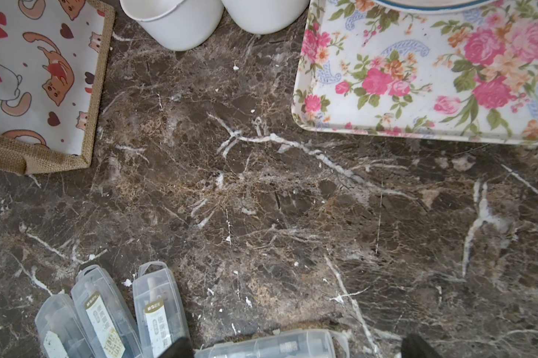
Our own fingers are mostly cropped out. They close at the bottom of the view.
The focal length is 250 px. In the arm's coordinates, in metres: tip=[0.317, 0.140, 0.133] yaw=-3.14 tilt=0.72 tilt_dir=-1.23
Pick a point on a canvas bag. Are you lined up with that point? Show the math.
Canvas bag: at (25, 39)
Spot straight below the gripper: (338, 303)
Gap right in the image: about -0.316 m
Gap up in the image: about 0.246 m
Image right, in the arm's axes = (cos(yaw), sin(yaw)) = (cos(-3.14), sin(-3.14)) = (-1.000, -0.002)
Image up, in the arm's axes = (-sin(yaw), cos(yaw)) = (0.002, -1.000)
Move = gap right * image right + gap up * image up = -0.316 * (-1.000, -0.002) + 0.246 * (0.002, -1.000) = (0.316, -0.245) m
Goal = tip + move = (0.317, 0.140) + (0.316, -0.245) = (0.633, -0.105) m
Length of the move = sqrt(0.316^2 + (-0.245)^2) = 0.400 m
Lined up (within 0.02 m)? 0.400 >= 0.02, so no
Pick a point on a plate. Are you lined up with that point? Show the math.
Plate: at (415, 2)
Spot straight below the gripper: (338, 303)
Gap right in the image: about 0.073 m
Gap up in the image: about 0.231 m
Image right, in the arm's axes = (cos(yaw), sin(yaw)) = (cos(-3.14), sin(-3.14)) = (-1.000, -0.002)
Image up, in the arm's axes = (-sin(yaw), cos(yaw)) = (0.002, -1.000)
Move = gap right * image right + gap up * image up = 0.073 * (-1.000, -0.002) + 0.231 * (0.002, -1.000) = (-0.073, -0.231) m
Goal = tip + move = (0.317, 0.140) + (-0.073, -0.231) = (0.244, -0.091) m
Length of the move = sqrt((-0.073)^2 + (-0.231)^2) = 0.242 m
Lined up (within 0.02 m)? 0.242 >= 0.02, so no
